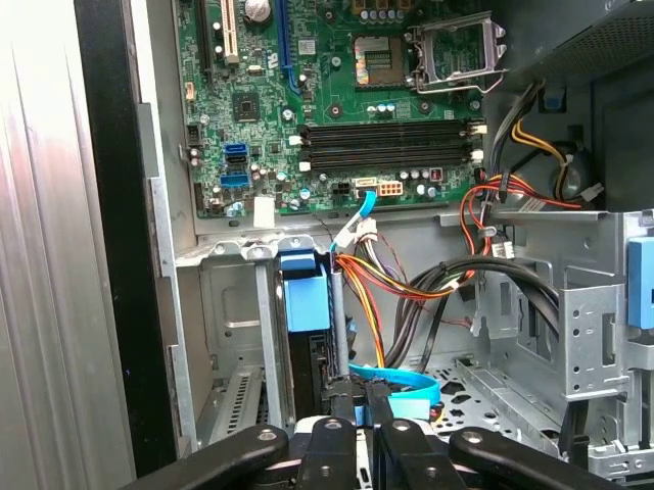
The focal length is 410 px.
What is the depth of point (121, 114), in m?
0.167
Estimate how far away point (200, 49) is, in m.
0.312
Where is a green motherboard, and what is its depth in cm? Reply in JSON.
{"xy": [308, 117], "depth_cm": 32.8}
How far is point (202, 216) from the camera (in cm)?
32.6
